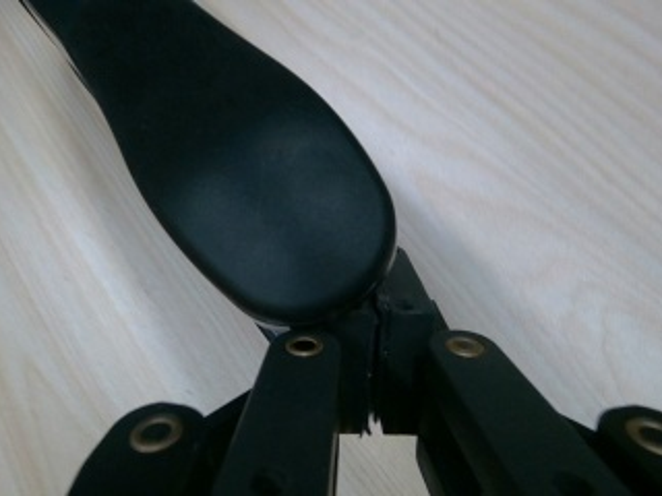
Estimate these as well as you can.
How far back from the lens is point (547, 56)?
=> about 20.4cm
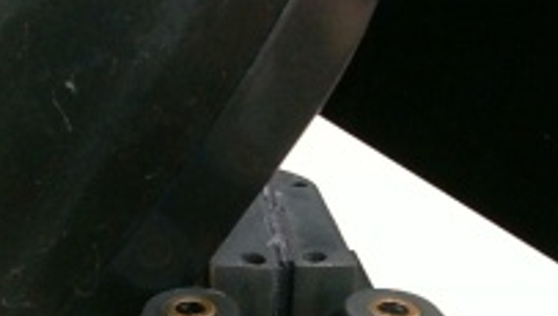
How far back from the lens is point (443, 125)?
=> about 114.0cm
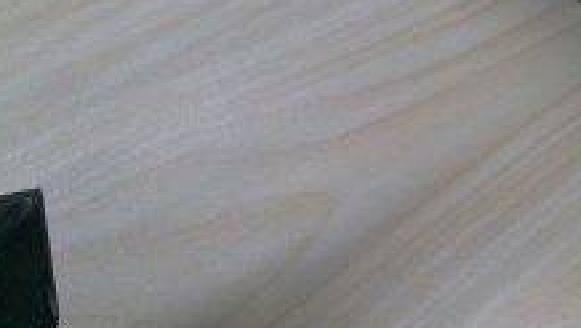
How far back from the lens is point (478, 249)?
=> about 15.8cm
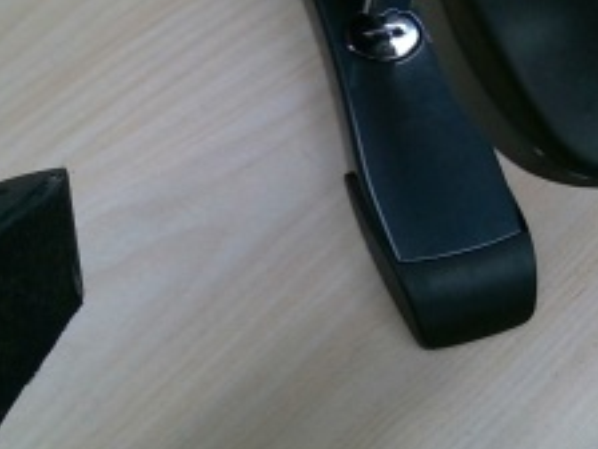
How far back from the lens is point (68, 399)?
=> about 17.4cm
